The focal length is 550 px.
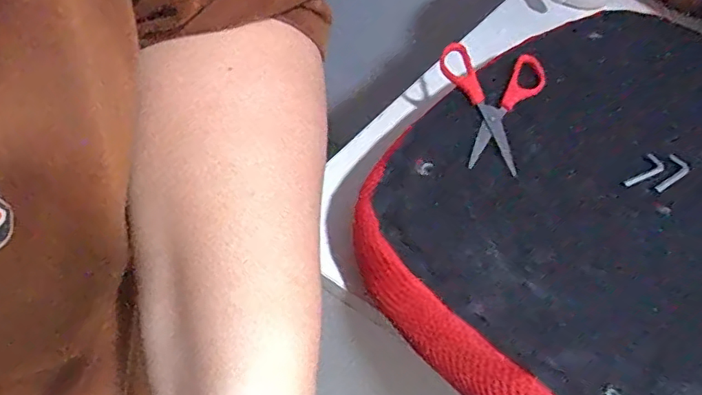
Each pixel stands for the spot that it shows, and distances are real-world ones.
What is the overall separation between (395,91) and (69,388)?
1.003m

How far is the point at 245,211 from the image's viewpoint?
182 millimetres

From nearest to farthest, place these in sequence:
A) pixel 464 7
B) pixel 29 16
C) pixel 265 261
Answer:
pixel 29 16, pixel 265 261, pixel 464 7

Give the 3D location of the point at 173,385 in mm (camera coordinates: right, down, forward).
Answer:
(-53, 56, 165)

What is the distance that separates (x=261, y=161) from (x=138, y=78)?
2.15 inches

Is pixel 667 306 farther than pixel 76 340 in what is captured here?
Yes

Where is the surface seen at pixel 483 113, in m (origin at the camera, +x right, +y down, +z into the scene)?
(0.107, -0.068, 0.448)

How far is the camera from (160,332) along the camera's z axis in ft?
0.590

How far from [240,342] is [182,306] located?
1.17 inches

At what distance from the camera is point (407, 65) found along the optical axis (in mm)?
1101

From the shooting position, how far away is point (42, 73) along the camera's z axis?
0.460 feet

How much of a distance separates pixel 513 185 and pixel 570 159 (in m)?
0.044

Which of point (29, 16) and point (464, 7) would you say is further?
point (464, 7)

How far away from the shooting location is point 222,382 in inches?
5.97

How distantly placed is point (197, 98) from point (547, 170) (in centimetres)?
27.8

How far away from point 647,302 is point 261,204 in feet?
0.910

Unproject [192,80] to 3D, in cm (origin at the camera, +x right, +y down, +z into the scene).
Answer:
(-5.9, -4.4, 20.5)

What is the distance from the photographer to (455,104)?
0.462 meters

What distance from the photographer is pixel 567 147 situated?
15.66 inches

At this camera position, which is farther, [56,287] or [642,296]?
[642,296]

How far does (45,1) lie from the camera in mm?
134

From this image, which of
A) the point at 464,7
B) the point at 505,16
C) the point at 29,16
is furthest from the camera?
the point at 464,7

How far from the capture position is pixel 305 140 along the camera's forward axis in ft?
0.715
